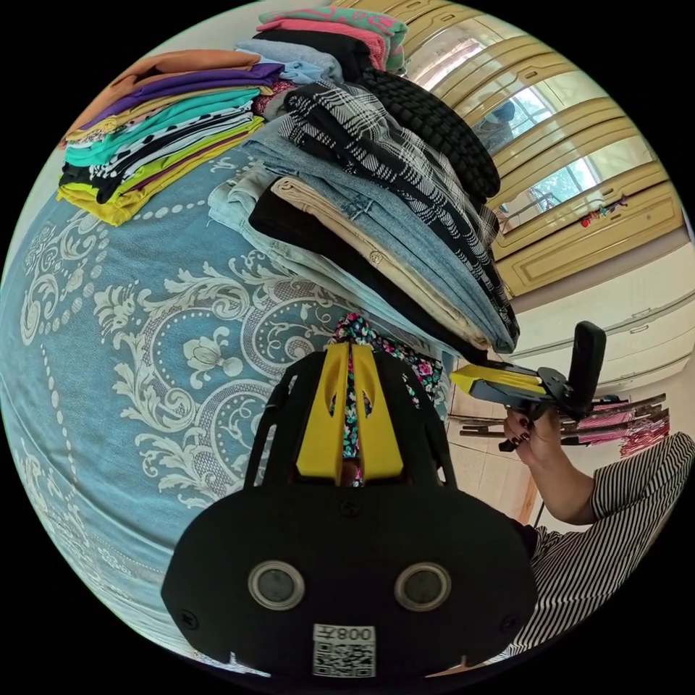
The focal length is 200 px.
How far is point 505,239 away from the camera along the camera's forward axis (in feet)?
3.23

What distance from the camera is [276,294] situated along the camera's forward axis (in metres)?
0.24

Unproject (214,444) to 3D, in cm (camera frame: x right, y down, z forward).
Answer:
(-14.9, 9.9, 17.8)

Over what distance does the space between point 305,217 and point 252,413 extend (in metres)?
0.23

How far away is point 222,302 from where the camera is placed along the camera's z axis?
209 mm

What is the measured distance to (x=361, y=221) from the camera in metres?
0.17

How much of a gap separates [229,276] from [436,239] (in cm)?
24.3

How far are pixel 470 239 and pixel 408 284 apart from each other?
0.300 ft

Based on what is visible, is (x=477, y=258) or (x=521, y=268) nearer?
(x=477, y=258)

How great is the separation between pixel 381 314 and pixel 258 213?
21.8 cm

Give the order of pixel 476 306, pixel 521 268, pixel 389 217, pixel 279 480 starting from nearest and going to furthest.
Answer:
pixel 279 480
pixel 389 217
pixel 476 306
pixel 521 268

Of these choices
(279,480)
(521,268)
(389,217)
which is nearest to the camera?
(279,480)

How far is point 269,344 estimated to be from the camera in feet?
0.75

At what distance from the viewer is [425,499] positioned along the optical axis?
0.156 feet

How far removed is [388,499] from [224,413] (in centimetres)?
20.7

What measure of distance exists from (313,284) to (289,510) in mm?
270

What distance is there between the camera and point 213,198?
173 mm

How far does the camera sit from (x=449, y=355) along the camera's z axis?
36.8cm

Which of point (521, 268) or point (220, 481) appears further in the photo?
point (521, 268)

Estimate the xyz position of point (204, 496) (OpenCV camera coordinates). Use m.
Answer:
(-0.165, 0.160, 0.156)

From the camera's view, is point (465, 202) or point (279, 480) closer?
point (279, 480)

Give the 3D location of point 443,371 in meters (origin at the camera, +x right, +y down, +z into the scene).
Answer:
(0.167, 0.033, 0.350)

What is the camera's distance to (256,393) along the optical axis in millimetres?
212
